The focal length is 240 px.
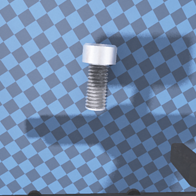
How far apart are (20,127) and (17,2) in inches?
4.77

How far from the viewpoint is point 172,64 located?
24.6cm

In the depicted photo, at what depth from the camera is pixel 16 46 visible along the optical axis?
0.764 feet

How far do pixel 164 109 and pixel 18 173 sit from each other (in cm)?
16.8

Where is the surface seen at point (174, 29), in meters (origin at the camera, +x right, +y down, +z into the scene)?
(0.074, -0.066, 0.240)

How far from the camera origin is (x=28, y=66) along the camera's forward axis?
0.779 feet

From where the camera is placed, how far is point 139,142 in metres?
0.26

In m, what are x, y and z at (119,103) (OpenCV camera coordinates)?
(0.022, 0.006, 0.251)

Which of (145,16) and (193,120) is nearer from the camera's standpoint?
(145,16)

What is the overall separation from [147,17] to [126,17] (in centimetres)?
2.0

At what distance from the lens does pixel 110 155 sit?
261mm

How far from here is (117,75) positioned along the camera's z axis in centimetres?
24.5

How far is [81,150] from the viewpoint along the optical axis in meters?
0.26

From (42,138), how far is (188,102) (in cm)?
15.6

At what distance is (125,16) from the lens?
234 mm
